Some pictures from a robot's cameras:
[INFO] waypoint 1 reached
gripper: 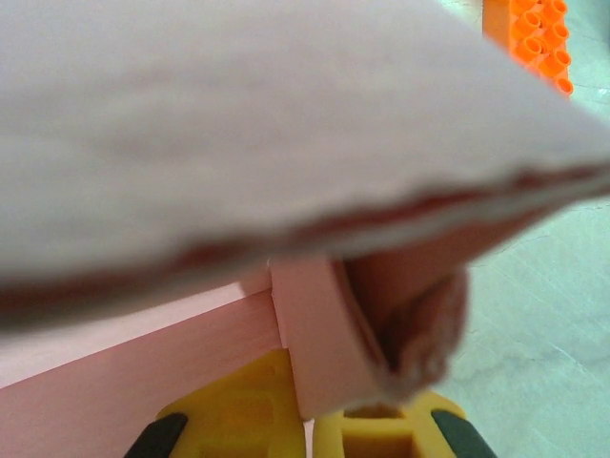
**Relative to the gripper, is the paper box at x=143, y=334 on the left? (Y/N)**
Y

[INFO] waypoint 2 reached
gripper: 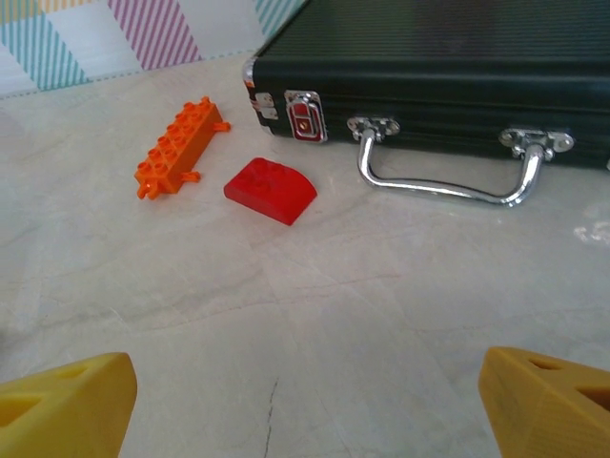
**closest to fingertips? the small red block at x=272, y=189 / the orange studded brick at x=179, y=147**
small red block

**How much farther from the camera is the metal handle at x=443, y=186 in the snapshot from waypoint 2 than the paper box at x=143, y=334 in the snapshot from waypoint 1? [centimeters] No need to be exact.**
12

